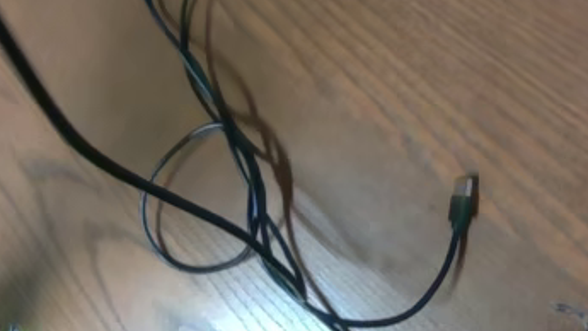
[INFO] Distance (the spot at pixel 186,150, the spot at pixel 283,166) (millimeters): 89
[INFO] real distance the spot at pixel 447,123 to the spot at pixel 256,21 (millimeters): 176
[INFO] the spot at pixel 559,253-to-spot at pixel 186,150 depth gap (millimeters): 109
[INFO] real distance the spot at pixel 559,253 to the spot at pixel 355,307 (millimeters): 139
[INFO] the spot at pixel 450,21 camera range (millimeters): 400
